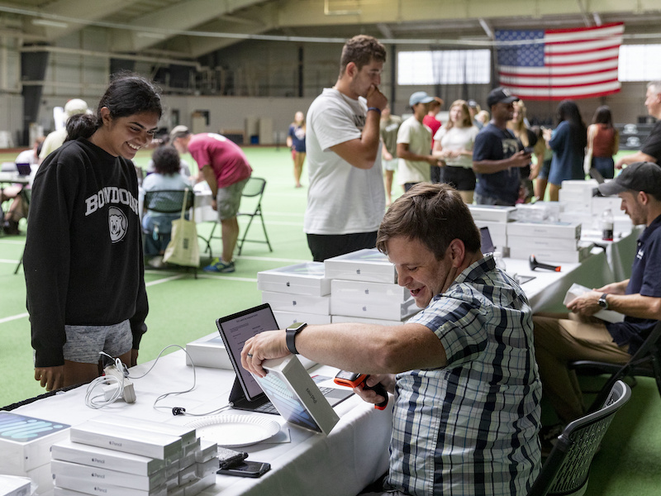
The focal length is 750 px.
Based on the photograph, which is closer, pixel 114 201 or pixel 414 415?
pixel 414 415

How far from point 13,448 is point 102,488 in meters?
0.23

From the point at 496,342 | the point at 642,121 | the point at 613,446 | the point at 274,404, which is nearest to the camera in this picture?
the point at 496,342

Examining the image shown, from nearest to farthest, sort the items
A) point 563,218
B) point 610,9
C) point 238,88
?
point 563,218 → point 610,9 → point 238,88

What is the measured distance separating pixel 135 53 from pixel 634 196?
102 ft

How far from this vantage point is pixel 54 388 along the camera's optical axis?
7.34 feet

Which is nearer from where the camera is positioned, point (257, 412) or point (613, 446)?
point (257, 412)

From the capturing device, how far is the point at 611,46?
73.3ft

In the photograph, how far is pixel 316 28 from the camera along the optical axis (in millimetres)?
33509

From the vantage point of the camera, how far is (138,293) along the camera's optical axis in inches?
102

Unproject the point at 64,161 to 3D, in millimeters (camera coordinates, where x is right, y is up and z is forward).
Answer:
(-783, 254, 2212)

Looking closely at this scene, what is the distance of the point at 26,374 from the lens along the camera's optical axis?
446 centimetres

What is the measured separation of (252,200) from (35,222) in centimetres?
1167

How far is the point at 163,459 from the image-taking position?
1.40m

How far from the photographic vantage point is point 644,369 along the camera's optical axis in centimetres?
326

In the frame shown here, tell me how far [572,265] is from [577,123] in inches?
179

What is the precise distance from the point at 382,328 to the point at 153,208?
625 cm

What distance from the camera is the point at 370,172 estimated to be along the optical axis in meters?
3.79

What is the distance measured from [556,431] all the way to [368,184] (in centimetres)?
145

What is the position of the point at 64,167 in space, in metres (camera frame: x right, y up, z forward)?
(-0.78, 0.24, 2.21)

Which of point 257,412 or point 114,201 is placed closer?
point 257,412

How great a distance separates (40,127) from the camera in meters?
27.5

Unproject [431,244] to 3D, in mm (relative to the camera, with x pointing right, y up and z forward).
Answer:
(225, 8, 1664)
